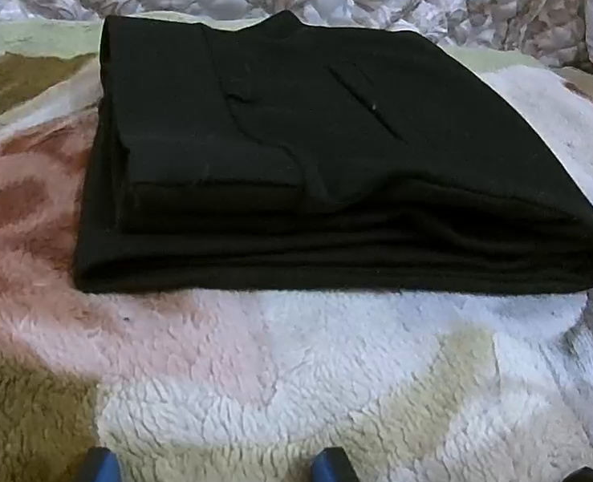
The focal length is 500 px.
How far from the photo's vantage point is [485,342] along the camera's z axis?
155 mm

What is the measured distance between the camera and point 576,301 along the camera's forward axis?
19.1 centimetres

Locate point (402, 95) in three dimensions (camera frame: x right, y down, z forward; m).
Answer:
(0.053, -0.072, 0.232)

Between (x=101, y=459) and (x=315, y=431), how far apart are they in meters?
0.06

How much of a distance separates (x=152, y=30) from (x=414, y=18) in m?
0.32

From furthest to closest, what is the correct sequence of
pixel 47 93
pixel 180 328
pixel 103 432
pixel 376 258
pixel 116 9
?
1. pixel 116 9
2. pixel 47 93
3. pixel 376 258
4. pixel 180 328
5. pixel 103 432

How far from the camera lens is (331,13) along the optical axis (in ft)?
1.42

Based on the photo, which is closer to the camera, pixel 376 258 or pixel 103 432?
pixel 103 432

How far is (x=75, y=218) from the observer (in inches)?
6.45

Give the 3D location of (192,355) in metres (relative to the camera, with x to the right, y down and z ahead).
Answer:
(-0.028, 0.031, 0.130)

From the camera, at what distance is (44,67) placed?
0.28m

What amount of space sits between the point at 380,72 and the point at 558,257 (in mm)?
130

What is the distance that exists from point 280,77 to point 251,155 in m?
0.10

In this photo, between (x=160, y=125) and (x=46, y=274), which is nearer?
(x=46, y=274)

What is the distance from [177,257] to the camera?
5.70 inches

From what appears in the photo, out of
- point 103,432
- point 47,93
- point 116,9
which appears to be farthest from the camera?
point 116,9

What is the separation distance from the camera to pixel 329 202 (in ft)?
0.48

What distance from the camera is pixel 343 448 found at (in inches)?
4.63

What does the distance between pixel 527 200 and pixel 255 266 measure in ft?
0.32

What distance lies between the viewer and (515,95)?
37.5 centimetres

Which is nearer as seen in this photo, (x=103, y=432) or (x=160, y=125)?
(x=103, y=432)

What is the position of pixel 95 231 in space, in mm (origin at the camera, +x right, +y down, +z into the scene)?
(-62, -4, 145)

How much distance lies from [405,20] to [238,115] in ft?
1.11
